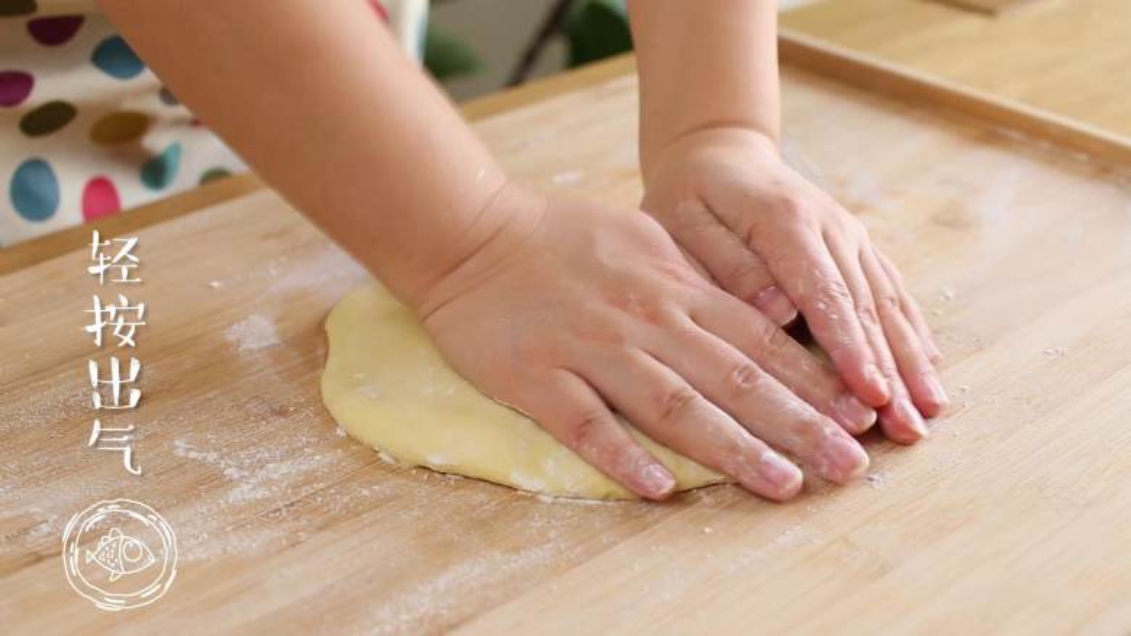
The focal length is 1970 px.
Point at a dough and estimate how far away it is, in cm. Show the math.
Location: (450, 409)
Endpoints: (331, 351), (719, 481)
Span in the image = sqrt((719 - 331)^2 + (481 - 351)^2) = 409 px
Real span: about 15.5 cm
Distance = focal length * real span / span in the image = 1970 * 15.5 / 409 = 74.7 cm
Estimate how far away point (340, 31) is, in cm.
71.9
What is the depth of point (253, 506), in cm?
70.1
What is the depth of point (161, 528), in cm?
69.3
